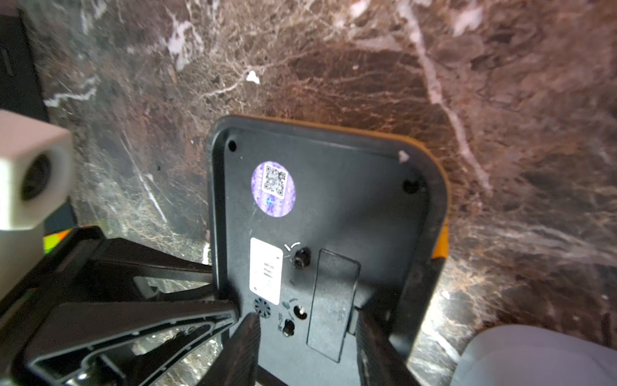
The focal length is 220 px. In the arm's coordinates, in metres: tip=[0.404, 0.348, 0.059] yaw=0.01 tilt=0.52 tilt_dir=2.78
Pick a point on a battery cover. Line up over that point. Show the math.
Battery cover: at (330, 301)
Where the gripper would land: (315, 308)
Error right in the picture ≈ 0.007 m
Error up in the picture ≈ 0.007 m
Picture right, in the arm's axes = (cos(yaw), sin(yaw)) = (cos(0.01), sin(0.01)) = (1.000, 0.010)
Picture up, in the arm's axes = (-sin(yaw), cos(yaw)) = (-0.010, 1.000)
Move = error right × picture right + error up × picture up = 0.007 × (1.000, 0.010) + 0.007 × (-0.010, 1.000) = (0.007, 0.007) m
Target = tip + move = (0.404, 0.348) + (0.007, 0.007) = (0.411, 0.355) m
Length of the move = √(0.007² + 0.007²) = 0.010 m
Lined up to begin with (within 0.02 m)? 0.010 < 0.02, so yes
